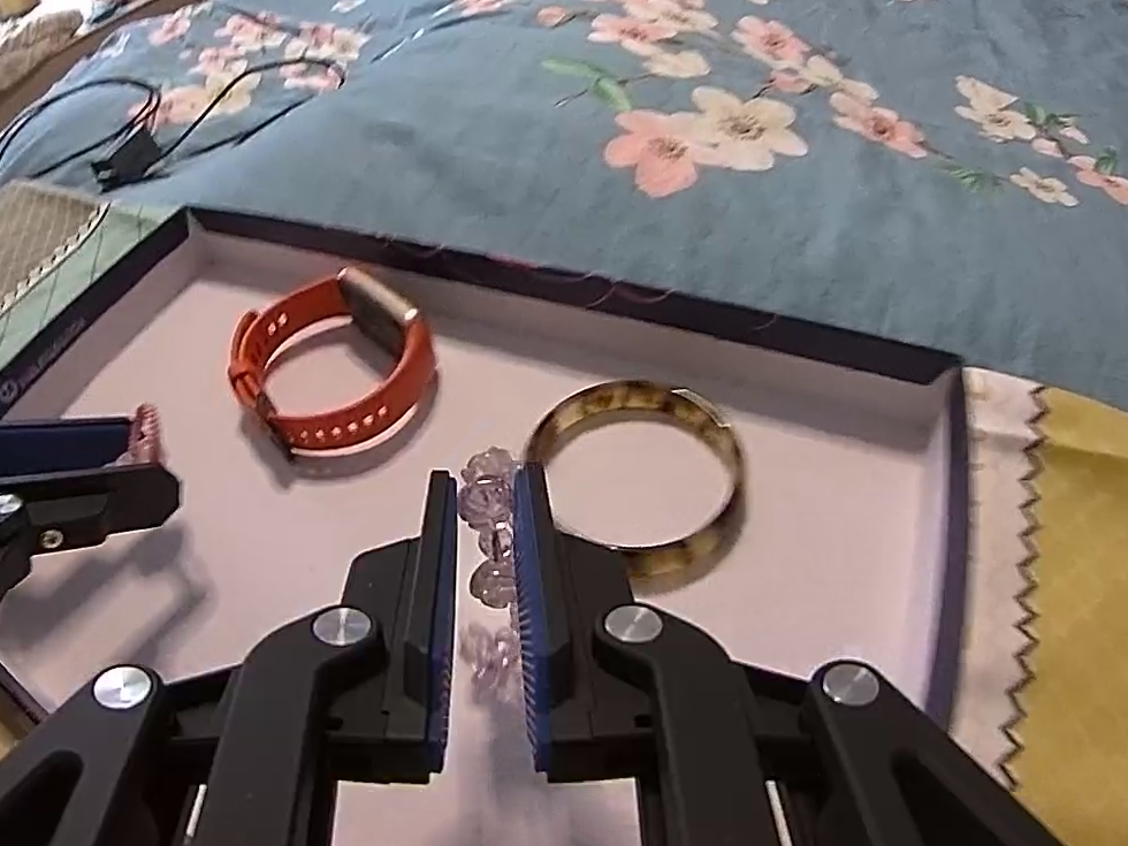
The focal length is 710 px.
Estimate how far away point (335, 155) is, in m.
0.48
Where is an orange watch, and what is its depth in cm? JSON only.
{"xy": [375, 307], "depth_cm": 22.8}
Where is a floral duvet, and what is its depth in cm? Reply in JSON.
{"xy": [810, 79], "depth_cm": 52.1}
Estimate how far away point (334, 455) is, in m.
0.21
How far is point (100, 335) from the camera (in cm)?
25.6
